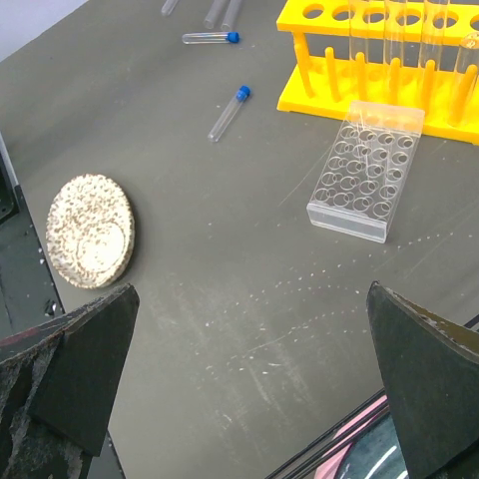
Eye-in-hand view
The approach depth from the fingertips to the round speckled plate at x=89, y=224 is about 24.3 cm.
The distance from the fingertips to the yellow test-tube rack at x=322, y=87 is 37.0 cm.
Compared with the jaws, the round speckled plate is off to the left.
